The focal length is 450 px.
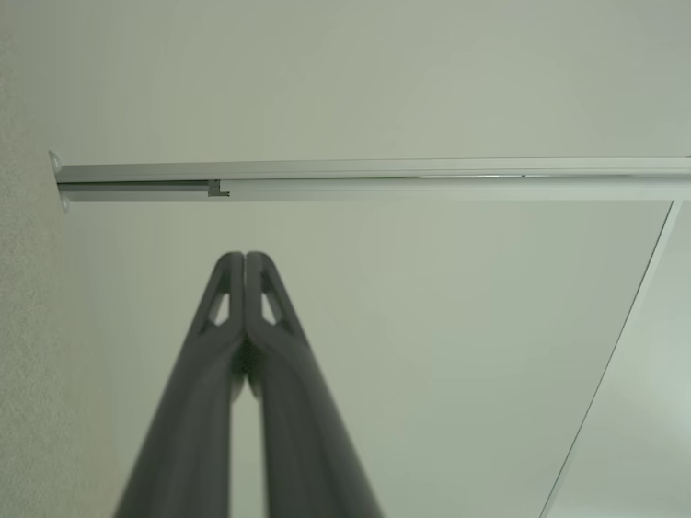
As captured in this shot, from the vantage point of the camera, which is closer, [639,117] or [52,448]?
[52,448]

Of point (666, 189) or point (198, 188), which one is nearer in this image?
point (198, 188)

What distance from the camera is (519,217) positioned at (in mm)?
800

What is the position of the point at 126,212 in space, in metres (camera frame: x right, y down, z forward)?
(-0.352, -0.073, 0.677)

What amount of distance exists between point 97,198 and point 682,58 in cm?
88.0

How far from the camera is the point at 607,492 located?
120.4cm

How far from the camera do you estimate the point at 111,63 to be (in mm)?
567

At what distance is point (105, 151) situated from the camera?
0.62 metres

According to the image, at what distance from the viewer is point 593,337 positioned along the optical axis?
37.46 inches

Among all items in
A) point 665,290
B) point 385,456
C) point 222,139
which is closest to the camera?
point 222,139

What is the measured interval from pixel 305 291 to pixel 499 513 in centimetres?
80.2

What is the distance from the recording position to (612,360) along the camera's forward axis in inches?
39.07

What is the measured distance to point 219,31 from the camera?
0.58 meters

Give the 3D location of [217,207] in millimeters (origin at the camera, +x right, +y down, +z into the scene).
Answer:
(-205, -82, 700)

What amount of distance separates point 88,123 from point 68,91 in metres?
0.05

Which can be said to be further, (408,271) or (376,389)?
(376,389)

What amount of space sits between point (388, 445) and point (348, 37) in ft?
2.67

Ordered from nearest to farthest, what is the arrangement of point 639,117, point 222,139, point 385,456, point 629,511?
1. point 222,139
2. point 639,117
3. point 385,456
4. point 629,511

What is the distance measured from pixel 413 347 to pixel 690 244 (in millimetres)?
500

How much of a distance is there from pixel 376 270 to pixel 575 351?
435mm

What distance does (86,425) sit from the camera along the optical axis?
38.7 centimetres

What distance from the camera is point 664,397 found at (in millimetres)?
1068

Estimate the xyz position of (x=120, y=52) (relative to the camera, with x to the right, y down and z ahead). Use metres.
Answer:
(-0.306, -0.285, 0.563)
